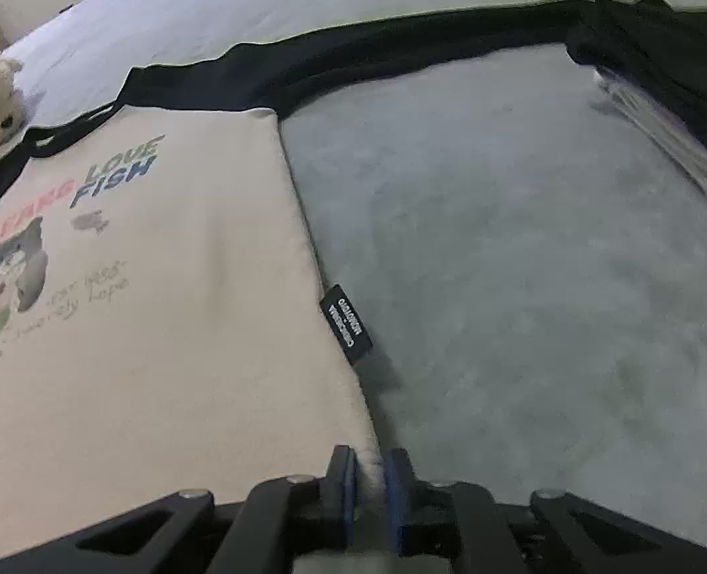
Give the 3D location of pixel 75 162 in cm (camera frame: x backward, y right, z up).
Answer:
(-39.7, -25.5, 12.1)

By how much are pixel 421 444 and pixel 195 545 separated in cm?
11.5

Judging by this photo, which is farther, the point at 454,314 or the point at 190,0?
the point at 190,0

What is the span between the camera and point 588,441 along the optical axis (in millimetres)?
161

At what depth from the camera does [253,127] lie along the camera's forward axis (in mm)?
339

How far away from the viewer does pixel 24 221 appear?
35.4 centimetres

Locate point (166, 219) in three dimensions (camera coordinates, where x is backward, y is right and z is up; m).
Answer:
(-0.292, -0.115, 0.043)

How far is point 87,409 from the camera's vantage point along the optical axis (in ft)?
0.70

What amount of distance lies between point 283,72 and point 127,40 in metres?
0.44

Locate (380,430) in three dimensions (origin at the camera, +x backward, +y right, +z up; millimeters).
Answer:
(-184, 10, -55)

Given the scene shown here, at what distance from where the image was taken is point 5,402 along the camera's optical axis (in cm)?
23.2

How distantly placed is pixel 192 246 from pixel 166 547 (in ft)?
0.72

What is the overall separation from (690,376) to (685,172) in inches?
5.34

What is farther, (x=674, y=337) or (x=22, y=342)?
(x=22, y=342)

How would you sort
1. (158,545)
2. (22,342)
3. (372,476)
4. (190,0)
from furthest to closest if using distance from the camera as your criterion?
(190,0) > (22,342) > (372,476) > (158,545)

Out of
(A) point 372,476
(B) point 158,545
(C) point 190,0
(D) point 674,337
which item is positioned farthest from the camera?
(C) point 190,0

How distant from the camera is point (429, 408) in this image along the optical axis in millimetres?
185

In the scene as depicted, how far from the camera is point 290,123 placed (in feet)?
1.12

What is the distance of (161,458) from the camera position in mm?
178

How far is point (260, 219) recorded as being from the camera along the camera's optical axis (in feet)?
0.88

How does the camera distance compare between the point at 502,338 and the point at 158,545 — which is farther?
the point at 502,338

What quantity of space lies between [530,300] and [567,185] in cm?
8.2

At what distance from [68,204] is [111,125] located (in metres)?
0.12
